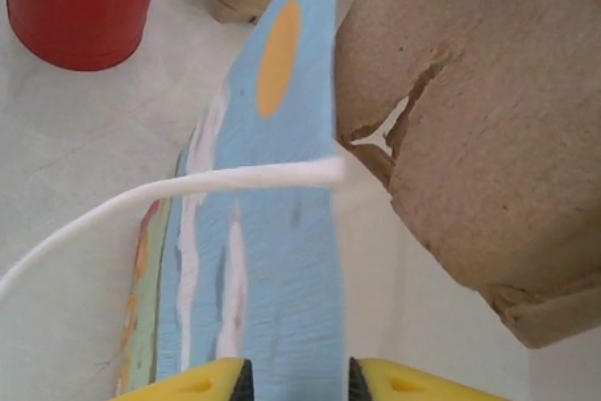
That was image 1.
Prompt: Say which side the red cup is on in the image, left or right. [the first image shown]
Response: left

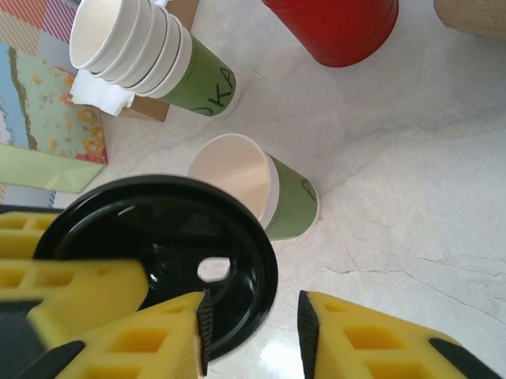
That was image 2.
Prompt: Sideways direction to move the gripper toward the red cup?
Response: right

